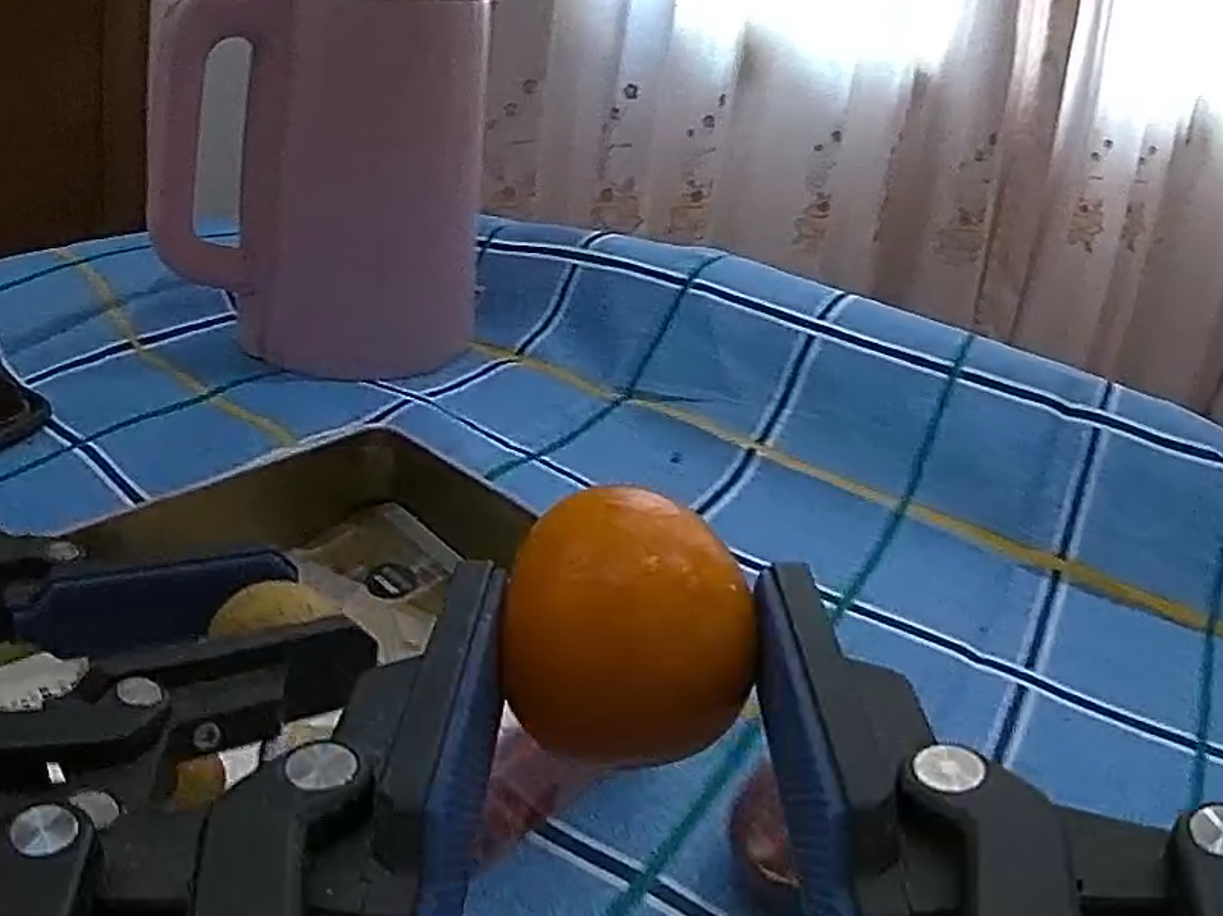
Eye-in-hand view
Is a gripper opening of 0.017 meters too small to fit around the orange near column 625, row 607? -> Yes.
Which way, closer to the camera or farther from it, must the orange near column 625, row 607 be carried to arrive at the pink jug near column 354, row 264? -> Farther.
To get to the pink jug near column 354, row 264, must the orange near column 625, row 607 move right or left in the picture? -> Left.
